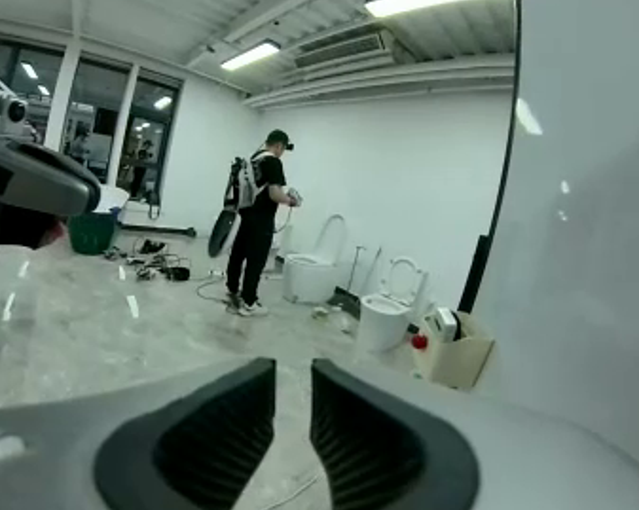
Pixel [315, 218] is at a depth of 384 cm.
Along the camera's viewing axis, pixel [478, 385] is 47 cm out.
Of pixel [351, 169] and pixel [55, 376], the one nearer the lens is pixel [55, 376].
